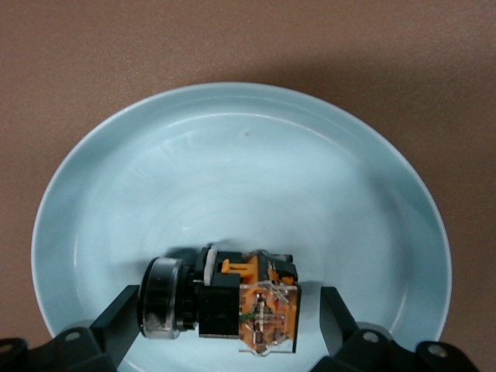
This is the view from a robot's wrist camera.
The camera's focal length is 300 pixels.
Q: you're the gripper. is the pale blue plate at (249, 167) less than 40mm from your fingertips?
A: no
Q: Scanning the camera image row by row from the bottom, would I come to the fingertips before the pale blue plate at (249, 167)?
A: yes
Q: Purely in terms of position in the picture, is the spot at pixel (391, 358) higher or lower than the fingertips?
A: lower
